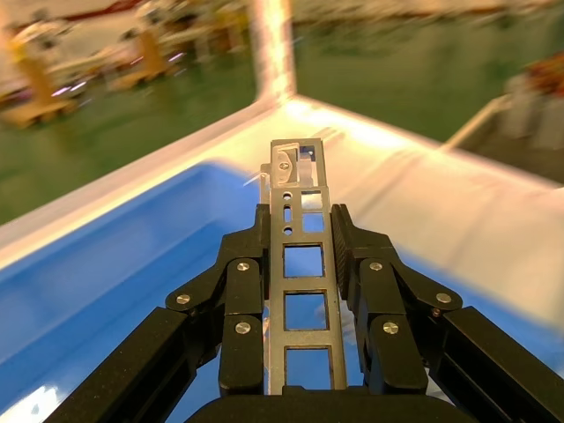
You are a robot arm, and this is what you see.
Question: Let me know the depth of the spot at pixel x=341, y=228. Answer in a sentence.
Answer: From the viewpoint of this photo, the spot at pixel x=341, y=228 is 5.6 inches away.

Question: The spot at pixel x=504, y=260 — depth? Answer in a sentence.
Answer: As far as I can tell, the spot at pixel x=504, y=260 is 16.1 inches from the camera.

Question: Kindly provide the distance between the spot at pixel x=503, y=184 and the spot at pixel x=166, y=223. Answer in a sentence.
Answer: Taking depth into account, the spot at pixel x=503, y=184 and the spot at pixel x=166, y=223 are 16.9 inches apart.

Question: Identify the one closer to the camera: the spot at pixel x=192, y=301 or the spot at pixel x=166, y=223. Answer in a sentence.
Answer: Depth-wise, of the spot at pixel x=192, y=301 and the spot at pixel x=166, y=223, the nearer is the spot at pixel x=192, y=301.

